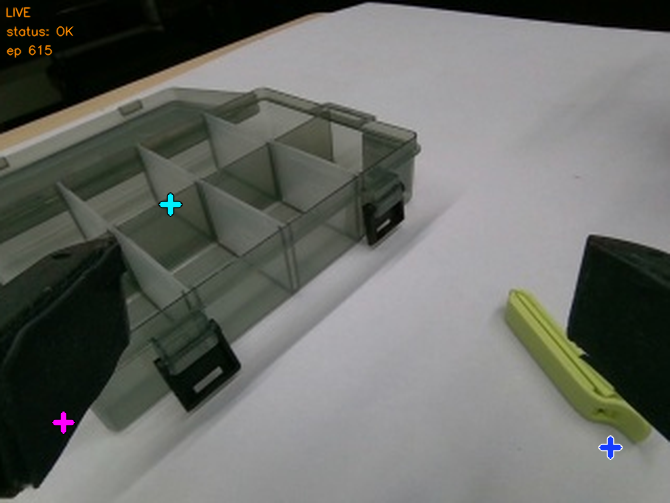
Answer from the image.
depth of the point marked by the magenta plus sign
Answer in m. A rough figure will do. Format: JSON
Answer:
{"value_m": 0.07}
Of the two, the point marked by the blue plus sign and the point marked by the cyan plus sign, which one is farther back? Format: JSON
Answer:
{"value": "point marked by the cyan plus sign"}
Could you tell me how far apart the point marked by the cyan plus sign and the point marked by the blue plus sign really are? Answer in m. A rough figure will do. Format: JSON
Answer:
{"value_m": 0.20}
